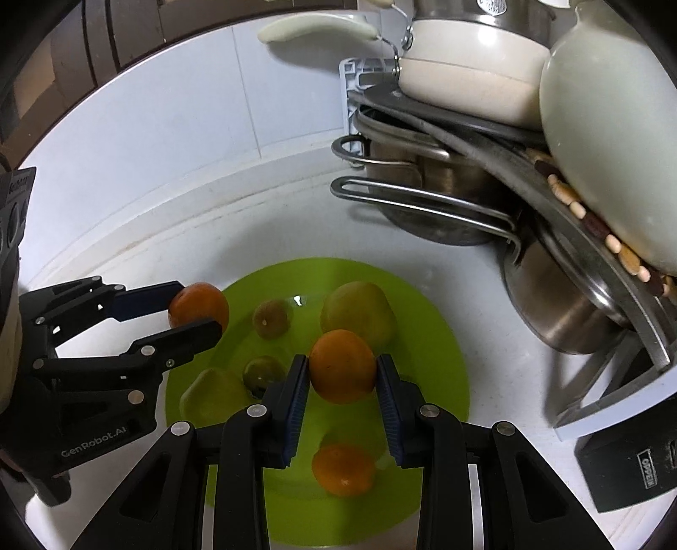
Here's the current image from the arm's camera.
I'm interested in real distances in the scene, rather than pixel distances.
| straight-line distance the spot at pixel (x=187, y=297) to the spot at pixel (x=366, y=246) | 17.7 cm. |
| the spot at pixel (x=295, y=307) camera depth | 21.3 cm. |
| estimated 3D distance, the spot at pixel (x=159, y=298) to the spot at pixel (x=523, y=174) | 23.3 cm. |
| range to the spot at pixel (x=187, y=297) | 13.8 cm. |
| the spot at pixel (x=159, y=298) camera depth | 14.0 cm. |
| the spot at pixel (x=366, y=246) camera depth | 26.3 cm. |
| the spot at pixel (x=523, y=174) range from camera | 11.4 cm. |
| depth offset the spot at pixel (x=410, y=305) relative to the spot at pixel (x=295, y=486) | 6.8 cm. |
